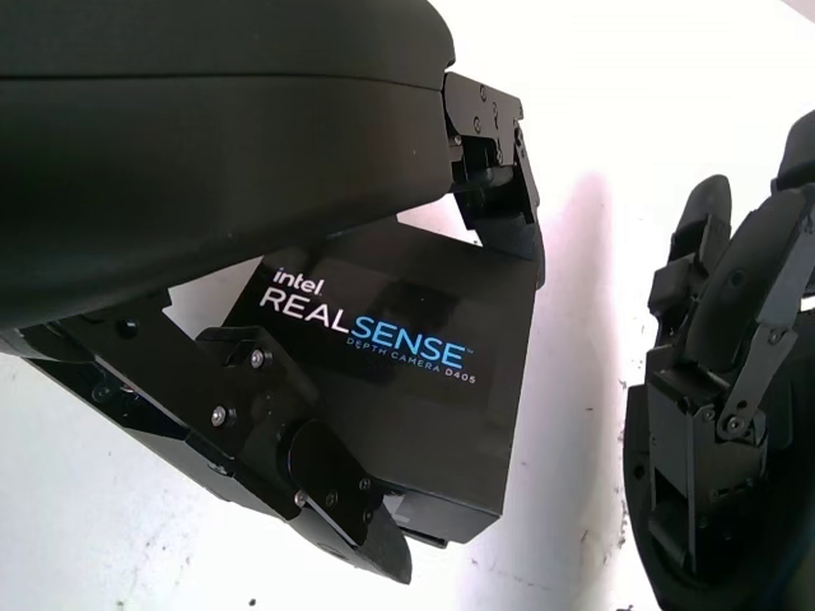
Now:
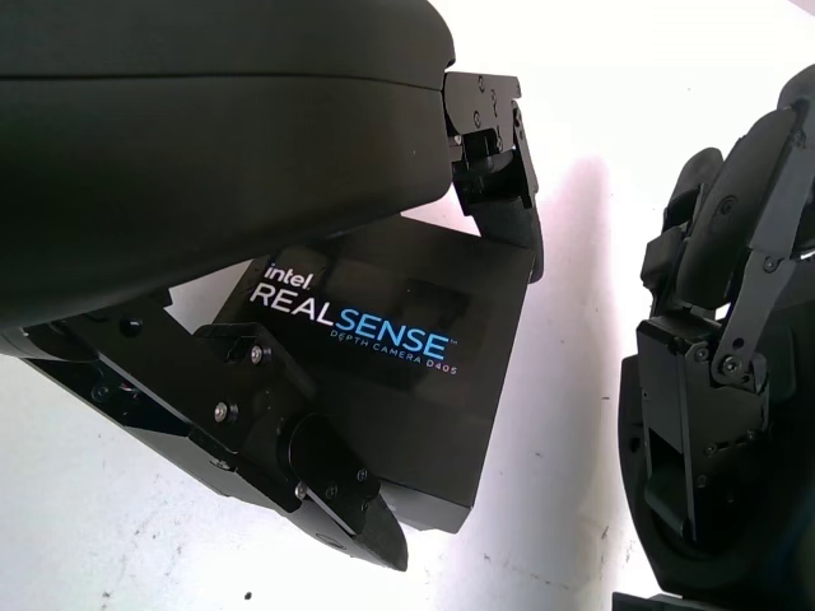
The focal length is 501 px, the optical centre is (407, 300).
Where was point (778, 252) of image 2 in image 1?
[782, 324]
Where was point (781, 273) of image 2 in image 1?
[784, 343]
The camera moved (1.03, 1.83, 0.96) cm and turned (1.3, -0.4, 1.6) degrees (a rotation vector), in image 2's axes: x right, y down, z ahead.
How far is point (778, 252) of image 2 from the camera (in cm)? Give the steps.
Same point in image 1: (782, 324)
Lens distortion: small
Corrected for the turn = (782, 324) rotated by (-1.3, 0.4, -1.6) degrees = (789, 325)
Parallax in y = 325 - 252 = 73 px
Pixels from centre = 325 - 300 = 25 px
Depth = (focal length · move down - pixels from centre · move ahead) / parallax = (501 · 1.83 - 25 · 0.96) / 73 = (916.83 - 24) / 73 = 892.83 / 73 = 12.2 cm
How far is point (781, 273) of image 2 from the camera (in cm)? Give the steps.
Same point in image 1: (784, 343)
Lens distortion: small
Corrected for the turn = (784, 343) rotated by (-1.3, 0.4, -1.6) degrees = (791, 344)
Parallax in y = 344 - 273 = 71 px
Pixels from centre = 344 - 300 = 44 px
Depth = (focal length · move down - pixels from centre · move ahead) / parallax = (501 · 1.83 - 44 · 0.96) / 71 = (916.83 - 42.24) / 71 = 874.59 / 71 = 12.3 cm
